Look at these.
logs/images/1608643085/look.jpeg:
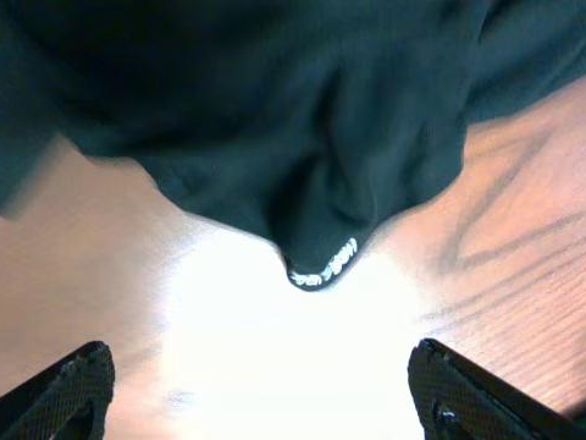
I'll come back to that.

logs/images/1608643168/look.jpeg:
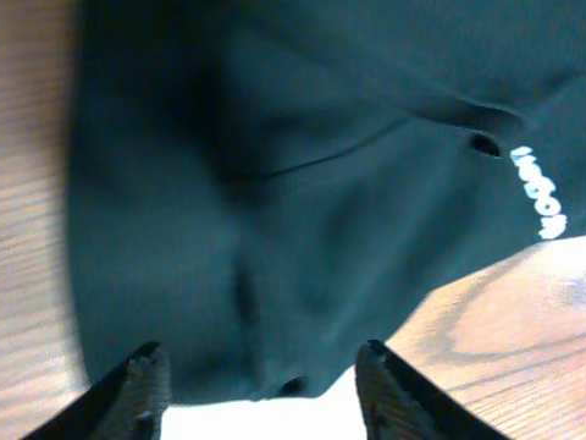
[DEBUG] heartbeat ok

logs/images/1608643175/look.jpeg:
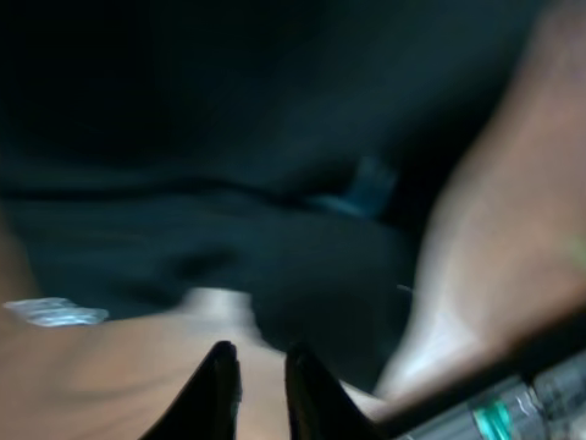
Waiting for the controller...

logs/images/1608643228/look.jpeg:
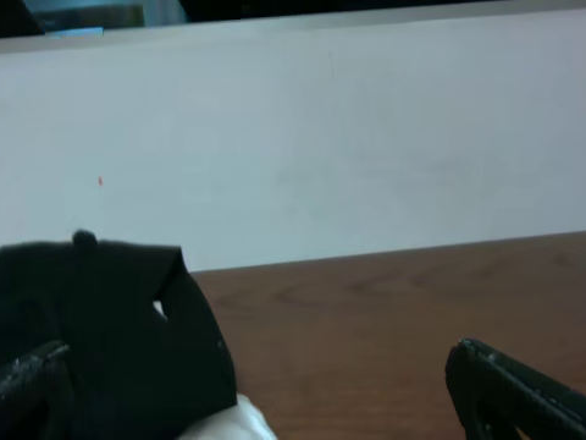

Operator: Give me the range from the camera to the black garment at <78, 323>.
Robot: 22.9 centimetres or so.
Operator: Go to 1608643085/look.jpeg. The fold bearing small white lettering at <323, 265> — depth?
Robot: 24.7 centimetres or so.
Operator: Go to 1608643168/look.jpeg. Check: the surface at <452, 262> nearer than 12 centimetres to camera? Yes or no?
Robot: no
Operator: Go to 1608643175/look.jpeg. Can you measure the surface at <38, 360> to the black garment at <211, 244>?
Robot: It comes to 12.0 centimetres.
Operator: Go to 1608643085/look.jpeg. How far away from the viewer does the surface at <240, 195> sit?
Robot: The surface at <240, 195> sits about 23.1 centimetres away.
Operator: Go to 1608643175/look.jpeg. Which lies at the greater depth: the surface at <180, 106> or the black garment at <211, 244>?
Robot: It would be the black garment at <211, 244>.
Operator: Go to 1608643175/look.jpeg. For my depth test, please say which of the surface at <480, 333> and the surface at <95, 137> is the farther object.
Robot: That would be the surface at <480, 333>.
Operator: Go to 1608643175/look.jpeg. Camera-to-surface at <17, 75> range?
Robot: It's about 14.9 centimetres away.
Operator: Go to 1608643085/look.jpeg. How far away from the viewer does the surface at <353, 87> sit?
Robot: Roughly 23.1 centimetres.
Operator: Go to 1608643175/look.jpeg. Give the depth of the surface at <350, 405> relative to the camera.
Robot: Close to 6.3 centimetres.
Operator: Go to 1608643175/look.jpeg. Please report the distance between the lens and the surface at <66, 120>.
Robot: It's roughly 16.1 centimetres from the lens.
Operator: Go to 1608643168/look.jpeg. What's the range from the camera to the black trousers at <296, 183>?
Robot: It's 16.7 centimetres away.
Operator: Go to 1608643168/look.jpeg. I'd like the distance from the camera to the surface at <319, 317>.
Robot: Estimated at 18.4 centimetres.
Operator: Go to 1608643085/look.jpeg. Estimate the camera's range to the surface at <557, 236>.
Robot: 28.2 centimetres or so.
